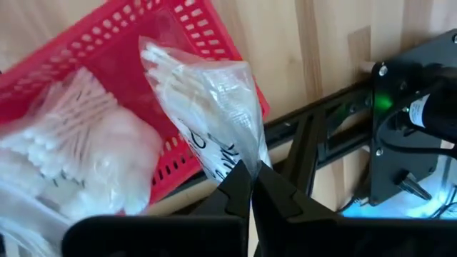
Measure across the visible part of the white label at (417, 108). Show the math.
Physical size: about 2.7 cm
Edge pixels: (416, 124), (419, 99)
Size in the image = sqrt((419 - 416)^2 + (124 - 99)^2) = 25 px
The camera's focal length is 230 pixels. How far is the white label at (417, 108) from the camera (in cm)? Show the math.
Distance from the camera = focal length * physical size / size in the image = 230 * 2.7 / 25 = 24.8 cm
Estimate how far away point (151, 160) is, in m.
0.168
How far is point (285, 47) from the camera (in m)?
0.219
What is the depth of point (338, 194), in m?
0.334
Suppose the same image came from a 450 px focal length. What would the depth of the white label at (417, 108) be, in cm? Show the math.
Distance from the camera = focal length * physical size / size in the image = 450 * 2.7 / 25 = 48.6 cm
